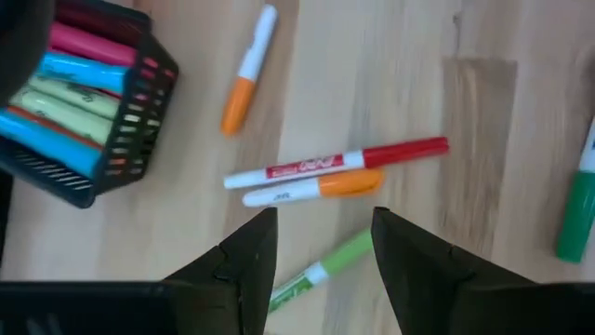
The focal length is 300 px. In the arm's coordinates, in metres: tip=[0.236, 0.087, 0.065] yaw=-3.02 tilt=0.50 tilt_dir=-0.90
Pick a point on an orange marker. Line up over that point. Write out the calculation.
Orange marker: at (358, 182)
Where the gripper would land: (352, 210)
Gap right in the image: about 0.005 m
Gap up in the image: about 0.017 m
Image right, in the arm's axes = (cos(yaw), sin(yaw)) = (cos(-3.02), sin(-3.02)) = (-0.993, -0.121)
Image up, in the arm's axes = (-sin(yaw), cos(yaw)) = (0.121, -0.993)
Move = gap right * image right + gap up * image up = 0.005 * (-0.993, -0.121) + 0.017 * (0.121, -0.993) = (-0.003, -0.017) m
Goal = tip + move = (0.236, 0.087) + (-0.003, -0.017) = (0.233, 0.070) m
Length of the move = sqrt((-0.003)^2 + (-0.017)^2) = 0.017 m
Lined up before moving (within 0.02 m)? 0.017 < 0.02, so yes
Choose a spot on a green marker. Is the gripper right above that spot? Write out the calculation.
Green marker: at (351, 250)
Where the gripper would land: (352, 210)
Gap right in the image: about 0.000 m
Gap up in the image: about -0.023 m
Image right, in the arm's axes = (cos(yaw), sin(yaw)) = (cos(-3.02), sin(-3.02)) = (-0.993, -0.121)
Image up, in the arm's axes = (-sin(yaw), cos(yaw)) = (0.121, -0.993)
Move = gap right * image right + gap up * image up = 0.000 * (-0.993, -0.121) + (-0.023) * (0.121, -0.993) = (-0.003, 0.023) m
Goal = tip + move = (0.236, 0.087) + (-0.003, 0.023) = (0.233, 0.110) m
Length of the move = sqrt((-0.003)^2 + 0.023^2) = 0.023 m
Lined up (within 0.02 m)? 0.023 >= 0.02, so no
